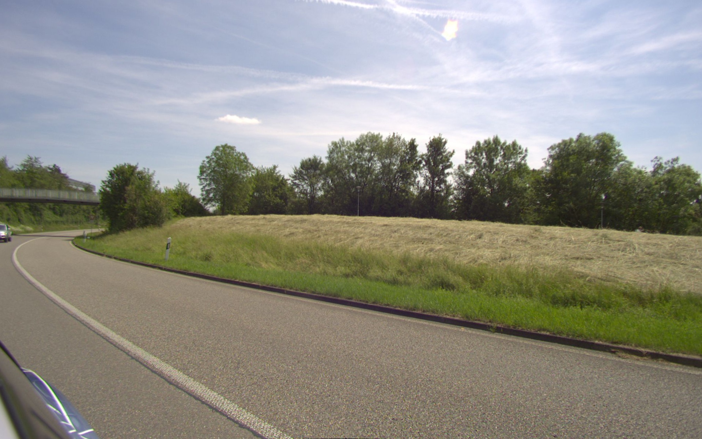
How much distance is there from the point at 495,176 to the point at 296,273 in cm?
3176

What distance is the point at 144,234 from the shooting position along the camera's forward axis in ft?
102

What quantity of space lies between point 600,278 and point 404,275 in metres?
4.44

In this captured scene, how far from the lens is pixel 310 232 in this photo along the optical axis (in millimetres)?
18413

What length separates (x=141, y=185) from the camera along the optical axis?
4288cm

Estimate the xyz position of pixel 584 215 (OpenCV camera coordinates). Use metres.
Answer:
(20.36, -0.22, 31.15)

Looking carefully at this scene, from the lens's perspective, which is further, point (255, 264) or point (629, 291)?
point (255, 264)

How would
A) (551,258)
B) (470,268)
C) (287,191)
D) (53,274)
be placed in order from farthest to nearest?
(287,191)
(53,274)
(551,258)
(470,268)

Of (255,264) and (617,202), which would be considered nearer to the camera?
(255,264)

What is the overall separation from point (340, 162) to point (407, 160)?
845 cm

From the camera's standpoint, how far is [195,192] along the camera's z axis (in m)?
50.2

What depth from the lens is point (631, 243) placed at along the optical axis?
9.93m

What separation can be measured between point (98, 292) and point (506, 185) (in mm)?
37936

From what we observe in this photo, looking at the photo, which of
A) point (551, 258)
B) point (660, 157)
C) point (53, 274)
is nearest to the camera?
point (551, 258)

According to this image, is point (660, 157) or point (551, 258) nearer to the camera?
point (551, 258)

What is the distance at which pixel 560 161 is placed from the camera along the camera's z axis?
37.2 m

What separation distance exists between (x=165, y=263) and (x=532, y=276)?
12970mm

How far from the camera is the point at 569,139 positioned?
116 feet

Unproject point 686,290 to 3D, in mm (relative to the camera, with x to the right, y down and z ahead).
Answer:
(6012, 1236, 6434)

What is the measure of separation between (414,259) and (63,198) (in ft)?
202

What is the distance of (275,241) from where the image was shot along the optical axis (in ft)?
54.5

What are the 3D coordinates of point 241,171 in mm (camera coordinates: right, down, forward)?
(-14422, -6291, 50630)

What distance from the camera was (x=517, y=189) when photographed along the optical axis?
37.6 m
